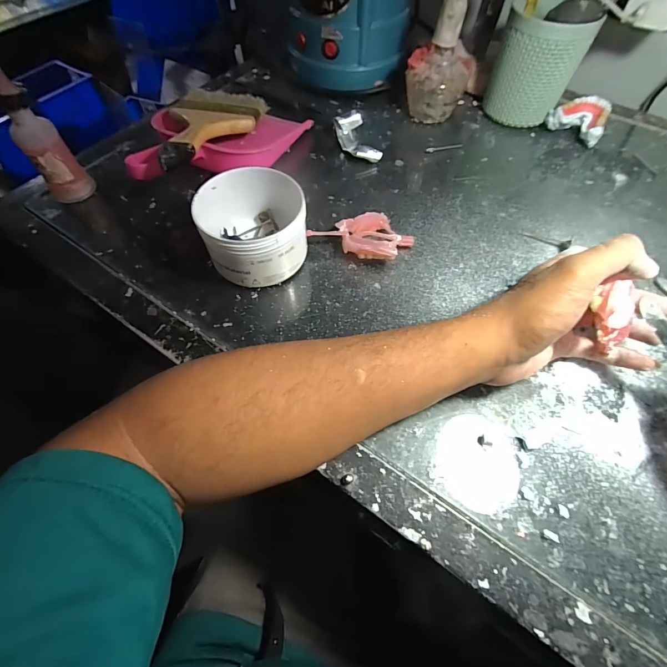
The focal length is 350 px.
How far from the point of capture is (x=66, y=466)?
17.3cm

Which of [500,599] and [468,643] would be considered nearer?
[500,599]

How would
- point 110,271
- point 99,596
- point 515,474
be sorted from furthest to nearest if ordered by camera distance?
point 110,271 → point 515,474 → point 99,596

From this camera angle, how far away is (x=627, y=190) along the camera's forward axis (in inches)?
15.61

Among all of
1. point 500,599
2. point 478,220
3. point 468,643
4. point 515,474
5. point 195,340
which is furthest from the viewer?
point 468,643

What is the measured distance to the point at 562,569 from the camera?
217 millimetres

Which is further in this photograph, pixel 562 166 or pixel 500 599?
pixel 562 166

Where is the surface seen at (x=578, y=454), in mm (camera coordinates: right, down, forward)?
(174, 86, 250)

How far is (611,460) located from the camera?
0.25 m

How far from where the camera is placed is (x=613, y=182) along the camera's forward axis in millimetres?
405

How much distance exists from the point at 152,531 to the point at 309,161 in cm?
39.5

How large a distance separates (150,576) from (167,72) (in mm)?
886

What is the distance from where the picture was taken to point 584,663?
0.641ft

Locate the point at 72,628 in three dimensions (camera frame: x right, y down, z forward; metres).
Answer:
(-0.097, 0.110, 0.131)

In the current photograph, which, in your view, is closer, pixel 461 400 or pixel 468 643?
pixel 461 400

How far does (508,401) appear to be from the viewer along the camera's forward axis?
271 mm

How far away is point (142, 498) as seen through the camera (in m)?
0.18

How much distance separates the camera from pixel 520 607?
0.683ft

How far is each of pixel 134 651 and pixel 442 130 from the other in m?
0.55

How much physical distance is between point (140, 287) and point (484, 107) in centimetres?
48.5

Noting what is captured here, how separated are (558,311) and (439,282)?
0.424 ft

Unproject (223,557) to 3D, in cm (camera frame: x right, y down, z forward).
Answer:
(-13.0, 26.6, 41.7)

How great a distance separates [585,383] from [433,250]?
6.80 inches
